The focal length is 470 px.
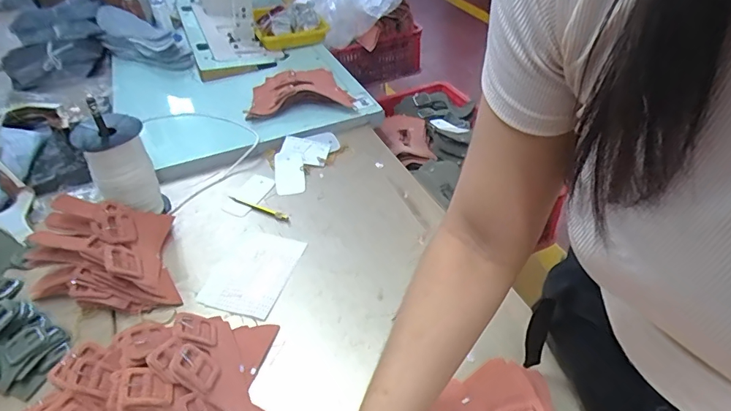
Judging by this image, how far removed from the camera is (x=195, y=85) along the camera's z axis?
1.087 meters

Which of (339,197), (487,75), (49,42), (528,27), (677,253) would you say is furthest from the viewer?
(49,42)

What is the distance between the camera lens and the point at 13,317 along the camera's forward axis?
61.7cm

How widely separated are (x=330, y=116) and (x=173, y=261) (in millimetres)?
419

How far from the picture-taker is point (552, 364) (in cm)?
55.8

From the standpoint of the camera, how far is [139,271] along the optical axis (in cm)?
65.5

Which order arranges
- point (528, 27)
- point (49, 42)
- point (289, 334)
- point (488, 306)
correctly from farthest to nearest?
point (49, 42)
point (289, 334)
point (488, 306)
point (528, 27)

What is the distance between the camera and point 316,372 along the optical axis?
586mm

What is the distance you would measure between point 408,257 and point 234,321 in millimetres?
266

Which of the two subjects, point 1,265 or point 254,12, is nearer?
point 1,265

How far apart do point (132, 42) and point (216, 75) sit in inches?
9.23

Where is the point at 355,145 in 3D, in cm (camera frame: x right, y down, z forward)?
(-2.0, -12.0, 92.8)

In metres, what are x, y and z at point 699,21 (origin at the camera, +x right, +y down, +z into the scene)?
(0.123, -0.068, 0.171)

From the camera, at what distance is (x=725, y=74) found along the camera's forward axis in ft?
0.585

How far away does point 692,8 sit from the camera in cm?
16.9

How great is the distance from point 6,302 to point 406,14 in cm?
151.3

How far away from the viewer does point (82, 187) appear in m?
0.844

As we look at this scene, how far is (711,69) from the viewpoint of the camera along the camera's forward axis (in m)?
0.179

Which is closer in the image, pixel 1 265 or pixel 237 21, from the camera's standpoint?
pixel 1 265

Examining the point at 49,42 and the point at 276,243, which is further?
the point at 49,42

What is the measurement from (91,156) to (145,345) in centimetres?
30.1

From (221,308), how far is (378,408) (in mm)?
358

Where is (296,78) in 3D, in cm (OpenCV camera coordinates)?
(-15.0, -27.6, 101.4)
